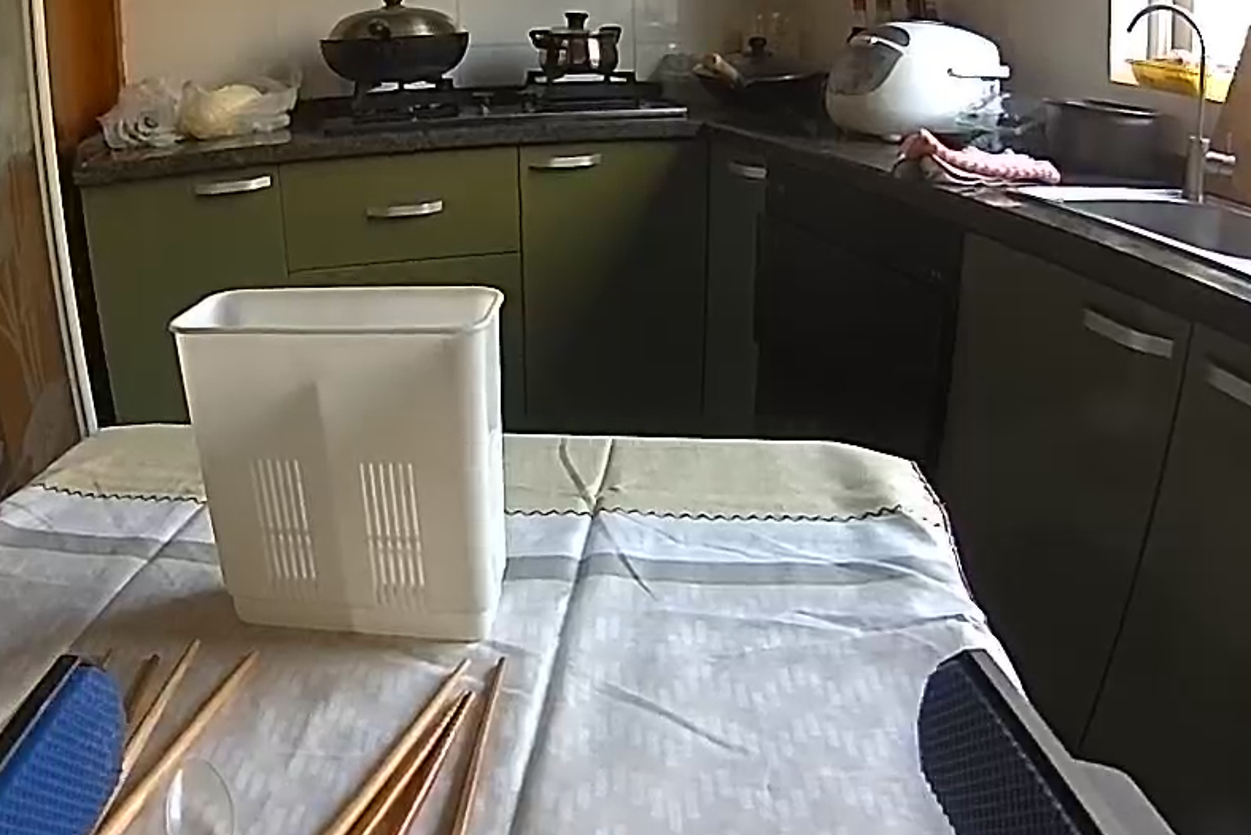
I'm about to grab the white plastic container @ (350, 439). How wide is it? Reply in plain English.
The estimated width of the white plastic container @ (350, 439) is 5.5 inches.
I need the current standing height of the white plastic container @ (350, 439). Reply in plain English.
The white plastic container @ (350, 439) rises 6.1 inches from the tabletop.
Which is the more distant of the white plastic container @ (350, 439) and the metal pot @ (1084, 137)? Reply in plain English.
Of the white plastic container @ (350, 439) and the metal pot @ (1084, 137), the camera is farther from the metal pot.
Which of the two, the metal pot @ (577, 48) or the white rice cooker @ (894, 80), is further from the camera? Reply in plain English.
Checking the metal pot @ (577, 48) against the white rice cooker @ (894, 80), the farther from the camera turns out to be the metal pot.
